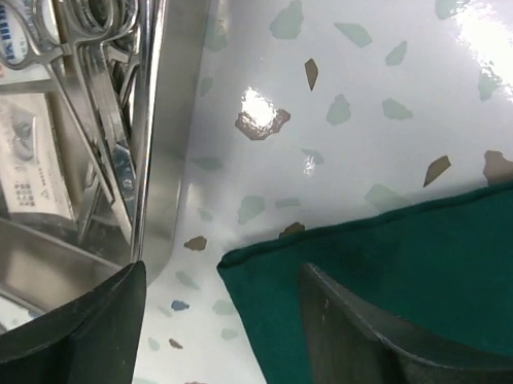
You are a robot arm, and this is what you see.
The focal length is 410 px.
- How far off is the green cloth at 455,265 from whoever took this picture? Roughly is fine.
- The camera is 15 centimetres from the green cloth at 455,265.
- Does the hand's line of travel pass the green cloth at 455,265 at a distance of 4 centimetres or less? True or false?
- false
